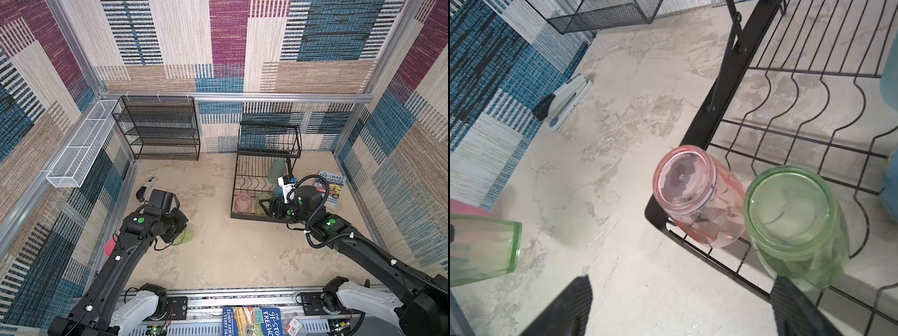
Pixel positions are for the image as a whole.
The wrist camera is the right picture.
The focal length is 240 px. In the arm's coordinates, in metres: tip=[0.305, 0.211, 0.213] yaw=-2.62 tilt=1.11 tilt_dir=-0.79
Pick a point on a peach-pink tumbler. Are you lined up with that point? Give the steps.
Peach-pink tumbler: at (698, 196)
Going straight down, the gripper lands at: (773, 315)
Error right in the picture ~ -0.028 m
Error up in the picture ~ 0.077 m
Picture right, in the arm's axes = (cos(yaw), sin(yaw)) = (cos(-2.62), sin(-2.62)) = (-0.867, -0.498)
Picture up, in the arm's axes = (-sin(yaw), cos(yaw)) = (0.498, -0.867)
Move = error right * picture right + error up * picture up = -0.028 * (-0.867, -0.498) + 0.077 * (0.498, -0.867) = (0.063, -0.053) m
Goal = tip + move = (0.305, 0.211) + (0.063, -0.053) = (0.368, 0.158) m
Distance to move = sqrt(0.063**2 + (-0.053)**2) = 0.082 m
Lined up (within 0.02 m)? 0.082 >= 0.02, so no
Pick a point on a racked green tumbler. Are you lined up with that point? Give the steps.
Racked green tumbler: at (796, 218)
Going straight down, the gripper lands at: (773, 315)
Error right in the picture ~ 0.045 m
Error up in the picture ~ 0.049 m
Picture right, in the arm's axes = (cos(yaw), sin(yaw)) = (cos(-2.62), sin(-2.62)) = (-0.867, -0.498)
Picture up, in the arm's axes = (-sin(yaw), cos(yaw)) = (0.498, -0.867)
Move = error right * picture right + error up * picture up = 0.045 * (-0.867, -0.498) + 0.049 * (0.498, -0.867) = (-0.015, -0.065) m
Goal = tip + move = (0.305, 0.211) + (-0.015, -0.065) = (0.290, 0.146) m
Distance to move = sqrt((-0.015)**2 + (-0.065)**2) = 0.067 m
Lined up (within 0.02 m)? 0.067 >= 0.02, so no
